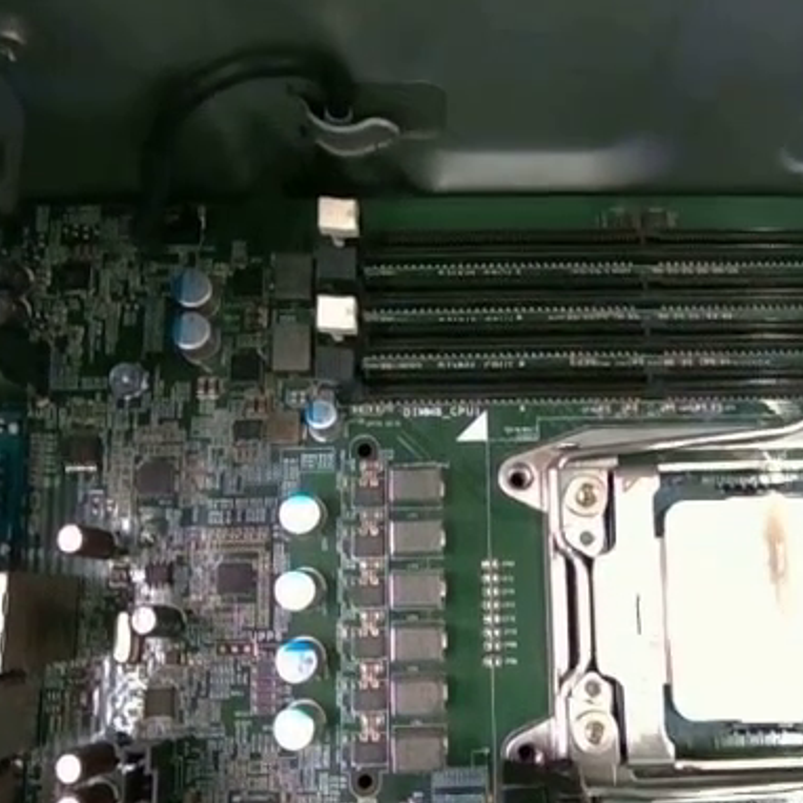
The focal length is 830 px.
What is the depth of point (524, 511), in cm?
17.3
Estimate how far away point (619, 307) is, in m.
0.180
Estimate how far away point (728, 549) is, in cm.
16.6
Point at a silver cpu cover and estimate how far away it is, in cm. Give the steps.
Location: (755, 602)
Endpoints: (750, 430), (761, 796)
Size in pixels = √((761 - 750)² + (796 - 430)²) = 366 px
True size ≈ 7.3 cm
Depth = focal length · true size / size in pixels = 830 · 7.3 / 366 = 16.6 cm
